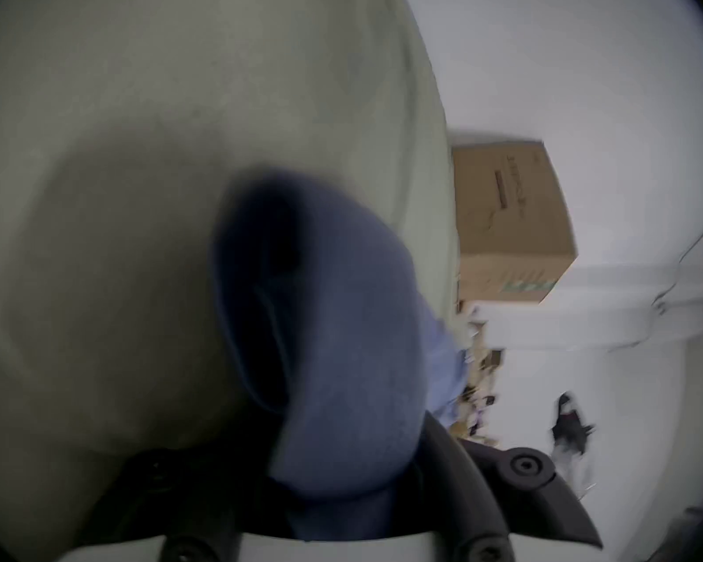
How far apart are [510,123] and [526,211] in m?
0.445

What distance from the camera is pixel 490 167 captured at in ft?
3.079

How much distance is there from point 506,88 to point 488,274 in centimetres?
78.8

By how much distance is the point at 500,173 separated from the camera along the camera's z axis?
90.4cm

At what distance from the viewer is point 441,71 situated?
71.4 centimetres

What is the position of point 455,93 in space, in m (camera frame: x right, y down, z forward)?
(0.450, -0.766, 0.794)

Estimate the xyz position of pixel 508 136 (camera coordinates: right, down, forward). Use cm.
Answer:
(76.3, -66.7, 91.2)

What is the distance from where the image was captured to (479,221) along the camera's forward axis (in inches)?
34.62

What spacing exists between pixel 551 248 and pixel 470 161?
0.541 metres

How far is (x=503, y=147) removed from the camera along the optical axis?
93.6cm

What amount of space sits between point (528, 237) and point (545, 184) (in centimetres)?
28.4

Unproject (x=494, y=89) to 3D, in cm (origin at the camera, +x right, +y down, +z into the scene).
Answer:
(60.3, -76.2, 71.6)

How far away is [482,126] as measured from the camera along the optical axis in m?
0.910

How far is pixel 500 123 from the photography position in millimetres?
860

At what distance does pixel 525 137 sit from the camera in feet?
2.887

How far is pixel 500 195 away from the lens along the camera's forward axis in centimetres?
87.4
